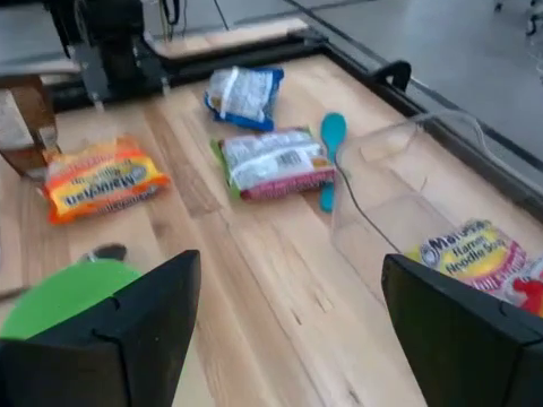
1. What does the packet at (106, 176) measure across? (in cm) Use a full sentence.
From the image, the width of the packet at (106, 176) is estimated at 12.0 cm.
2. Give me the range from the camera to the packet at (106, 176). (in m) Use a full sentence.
In camera coordinates, the packet at (106, 176) has a depth of 0.418 m.
